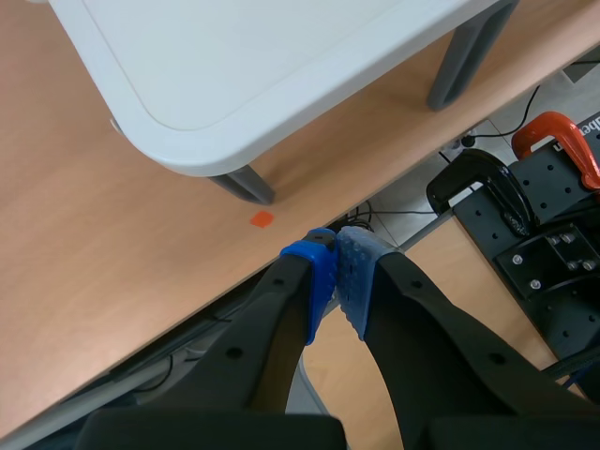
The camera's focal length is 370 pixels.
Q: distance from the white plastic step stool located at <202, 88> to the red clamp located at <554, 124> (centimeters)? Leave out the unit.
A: 37.4
